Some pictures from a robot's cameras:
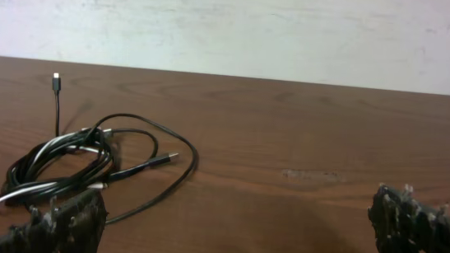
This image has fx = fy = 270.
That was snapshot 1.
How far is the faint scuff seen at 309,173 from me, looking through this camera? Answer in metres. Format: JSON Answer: {"value_m": 0.350}
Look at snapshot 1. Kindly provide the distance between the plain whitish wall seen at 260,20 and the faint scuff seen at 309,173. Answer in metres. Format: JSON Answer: {"value_m": 0.346}
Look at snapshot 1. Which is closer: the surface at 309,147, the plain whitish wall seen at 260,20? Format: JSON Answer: {"value": "surface at 309,147"}
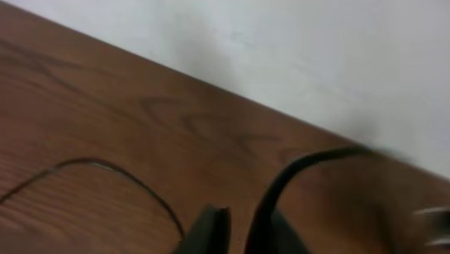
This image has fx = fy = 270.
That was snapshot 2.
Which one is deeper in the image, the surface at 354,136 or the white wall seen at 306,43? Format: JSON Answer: {"value": "surface at 354,136"}
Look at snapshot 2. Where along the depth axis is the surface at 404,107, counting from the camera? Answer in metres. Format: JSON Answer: {"value_m": 0.501}
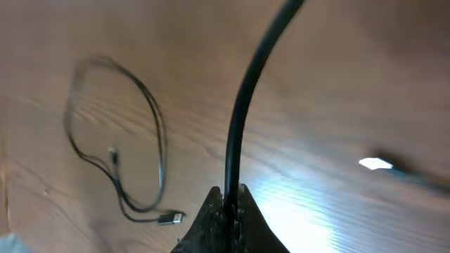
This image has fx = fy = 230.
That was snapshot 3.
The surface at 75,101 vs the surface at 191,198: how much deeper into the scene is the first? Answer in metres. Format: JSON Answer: {"value_m": 0.142}
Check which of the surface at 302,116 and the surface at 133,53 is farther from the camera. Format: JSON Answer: {"value": "surface at 133,53"}
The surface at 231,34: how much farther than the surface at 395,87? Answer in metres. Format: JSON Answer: {"value_m": 0.077}
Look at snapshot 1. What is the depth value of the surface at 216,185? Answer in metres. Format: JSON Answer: {"value_m": 0.334}
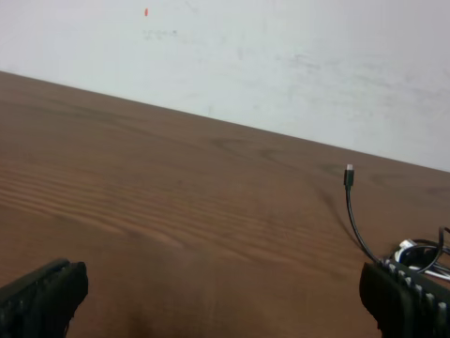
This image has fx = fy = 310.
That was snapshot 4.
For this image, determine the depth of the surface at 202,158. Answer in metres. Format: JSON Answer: {"value_m": 0.476}
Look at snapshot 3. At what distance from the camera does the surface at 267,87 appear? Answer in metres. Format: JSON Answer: {"value_m": 0.256}
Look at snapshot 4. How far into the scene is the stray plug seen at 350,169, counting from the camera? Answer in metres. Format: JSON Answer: {"value_m": 0.386}
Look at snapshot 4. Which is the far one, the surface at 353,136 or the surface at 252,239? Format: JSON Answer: {"value": "surface at 353,136"}
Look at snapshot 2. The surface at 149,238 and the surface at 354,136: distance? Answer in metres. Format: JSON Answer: {"value_m": 0.494}
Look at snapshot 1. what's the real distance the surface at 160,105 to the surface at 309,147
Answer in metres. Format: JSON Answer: {"value_m": 0.278}
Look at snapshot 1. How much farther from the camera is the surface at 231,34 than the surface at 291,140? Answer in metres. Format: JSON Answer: {"value_m": 0.162}
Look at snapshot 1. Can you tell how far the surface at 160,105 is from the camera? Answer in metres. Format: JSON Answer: {"value_m": 0.502}
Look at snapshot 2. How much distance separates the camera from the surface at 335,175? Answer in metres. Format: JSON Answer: {"value_m": 0.575}
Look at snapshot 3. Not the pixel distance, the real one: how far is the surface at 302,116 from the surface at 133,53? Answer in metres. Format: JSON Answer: {"value_m": 0.280}
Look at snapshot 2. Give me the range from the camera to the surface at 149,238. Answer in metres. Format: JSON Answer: {"value_m": 0.418}
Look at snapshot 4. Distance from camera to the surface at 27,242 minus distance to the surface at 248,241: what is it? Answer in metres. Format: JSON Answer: {"value_m": -0.060}
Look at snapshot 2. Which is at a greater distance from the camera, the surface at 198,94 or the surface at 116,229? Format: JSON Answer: {"value": "surface at 198,94"}
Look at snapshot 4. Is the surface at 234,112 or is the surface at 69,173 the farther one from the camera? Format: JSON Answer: {"value": "surface at 234,112"}
